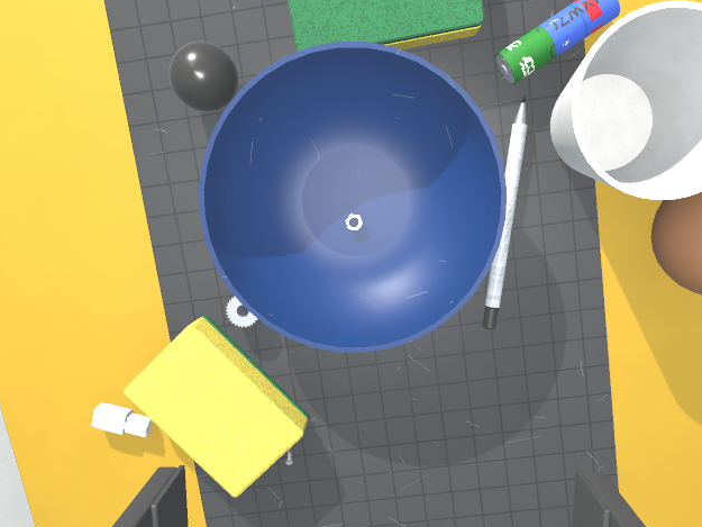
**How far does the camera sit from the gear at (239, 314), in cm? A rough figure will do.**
It's about 36 centimetres away.

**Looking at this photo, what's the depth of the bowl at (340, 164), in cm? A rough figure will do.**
Somewhere near 35 centimetres.

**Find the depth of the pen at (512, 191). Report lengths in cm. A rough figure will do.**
The depth is 34 centimetres.

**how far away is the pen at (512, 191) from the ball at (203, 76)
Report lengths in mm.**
approx 194 millimetres

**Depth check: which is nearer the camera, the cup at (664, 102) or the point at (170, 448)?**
the cup at (664, 102)

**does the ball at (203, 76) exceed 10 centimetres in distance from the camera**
Yes.

